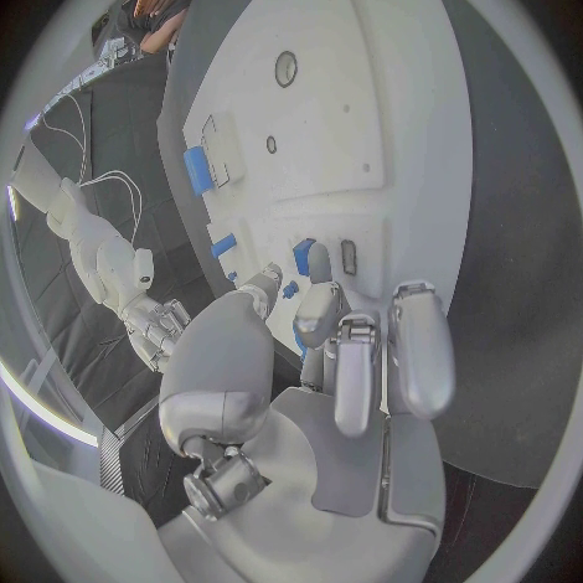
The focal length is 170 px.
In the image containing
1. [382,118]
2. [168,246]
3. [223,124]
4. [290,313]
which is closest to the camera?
[382,118]

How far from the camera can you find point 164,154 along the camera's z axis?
0.41m

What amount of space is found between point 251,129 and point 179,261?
1.12 m

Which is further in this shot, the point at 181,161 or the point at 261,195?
the point at 181,161

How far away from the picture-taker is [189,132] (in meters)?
0.23

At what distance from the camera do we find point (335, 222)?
12.1 centimetres

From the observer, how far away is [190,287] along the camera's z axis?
1116 mm

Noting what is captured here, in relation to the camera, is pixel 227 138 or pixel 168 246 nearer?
pixel 227 138

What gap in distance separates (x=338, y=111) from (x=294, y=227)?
0.09 meters

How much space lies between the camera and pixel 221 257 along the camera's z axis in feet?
1.11

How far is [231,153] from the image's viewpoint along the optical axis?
0.16 meters

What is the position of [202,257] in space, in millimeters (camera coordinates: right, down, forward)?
(-320, -99, 558)

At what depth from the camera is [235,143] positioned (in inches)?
6.23

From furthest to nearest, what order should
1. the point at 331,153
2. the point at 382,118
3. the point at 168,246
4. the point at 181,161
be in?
1. the point at 168,246
2. the point at 181,161
3. the point at 331,153
4. the point at 382,118

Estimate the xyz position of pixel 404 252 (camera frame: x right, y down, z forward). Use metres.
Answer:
(0.075, -0.021, 0.096)

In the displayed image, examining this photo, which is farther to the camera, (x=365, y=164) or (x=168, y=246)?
(x=168, y=246)

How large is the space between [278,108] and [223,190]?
15.6cm

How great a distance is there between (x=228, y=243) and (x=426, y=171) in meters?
0.24

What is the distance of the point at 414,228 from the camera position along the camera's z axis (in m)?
0.08

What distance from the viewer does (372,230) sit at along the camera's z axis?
10.2 cm

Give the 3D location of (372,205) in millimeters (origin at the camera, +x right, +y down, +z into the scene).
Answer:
(53, -46, 98)

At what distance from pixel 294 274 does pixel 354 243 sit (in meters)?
0.09

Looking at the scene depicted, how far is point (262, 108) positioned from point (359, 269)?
0.452 feet
